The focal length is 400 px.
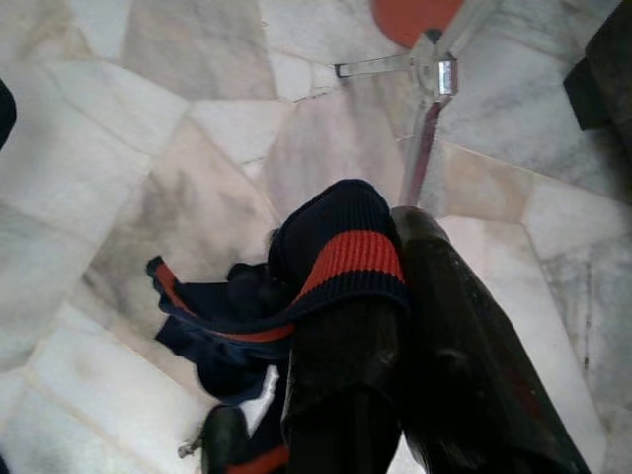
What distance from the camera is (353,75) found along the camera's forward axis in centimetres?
77.4

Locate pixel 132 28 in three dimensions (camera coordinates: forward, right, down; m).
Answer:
(0.756, -0.349, -0.386)

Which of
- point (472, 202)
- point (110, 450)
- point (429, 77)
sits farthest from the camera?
point (472, 202)

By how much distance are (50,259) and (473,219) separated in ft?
2.431

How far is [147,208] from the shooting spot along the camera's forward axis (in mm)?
681

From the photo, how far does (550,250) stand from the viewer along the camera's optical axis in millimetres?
782

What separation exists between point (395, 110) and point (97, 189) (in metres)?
0.563

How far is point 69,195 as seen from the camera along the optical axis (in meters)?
0.668

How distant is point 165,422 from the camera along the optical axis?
60.9cm

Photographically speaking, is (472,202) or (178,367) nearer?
(178,367)

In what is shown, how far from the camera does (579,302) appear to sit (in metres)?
0.762

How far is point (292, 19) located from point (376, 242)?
856 mm

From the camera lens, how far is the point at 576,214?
81.0 cm

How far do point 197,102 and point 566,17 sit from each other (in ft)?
2.743

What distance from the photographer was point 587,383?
0.725m

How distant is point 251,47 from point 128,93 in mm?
244

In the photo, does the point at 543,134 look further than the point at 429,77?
Yes

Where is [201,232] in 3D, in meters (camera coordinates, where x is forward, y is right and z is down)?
(0.685, -0.197, 0.001)

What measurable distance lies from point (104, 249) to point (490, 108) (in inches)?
30.86

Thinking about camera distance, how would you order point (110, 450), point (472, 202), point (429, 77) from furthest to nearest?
point (472, 202) > point (110, 450) > point (429, 77)

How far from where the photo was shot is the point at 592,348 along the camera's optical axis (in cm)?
74.4

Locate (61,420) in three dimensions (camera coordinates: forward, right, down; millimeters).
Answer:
(592, -378, 278)
